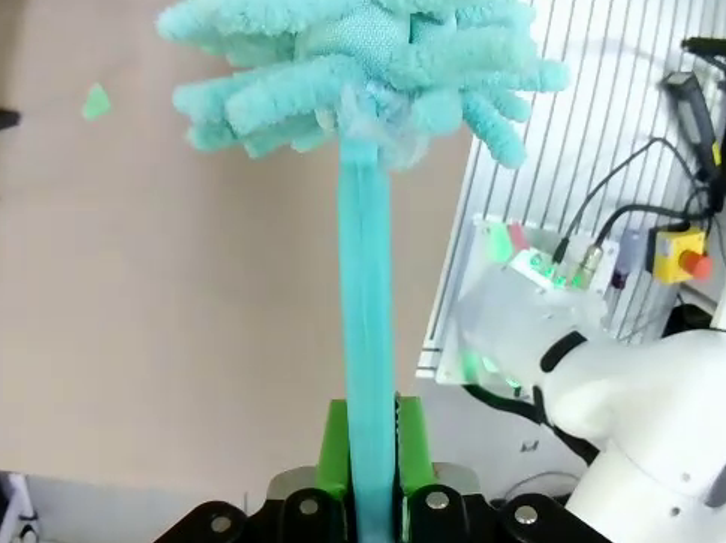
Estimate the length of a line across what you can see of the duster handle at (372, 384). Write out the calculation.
Real span ~ 1.0 cm
Edge pixels: (345, 386), (395, 384)
Span in the image = sqrt((395 - 345)**2 + (386 - 384)**2) = 50 px
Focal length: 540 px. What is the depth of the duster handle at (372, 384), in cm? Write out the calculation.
Depth = focal length * real span / span in the image = 540 * 1.0 / 50 = 10.8 cm
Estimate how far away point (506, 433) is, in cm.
153.1
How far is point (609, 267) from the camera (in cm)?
71.3
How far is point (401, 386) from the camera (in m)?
0.573
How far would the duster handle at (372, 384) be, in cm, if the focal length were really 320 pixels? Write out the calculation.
Depth = focal length * real span / span in the image = 320 * 1.0 / 50 = 6.4 cm
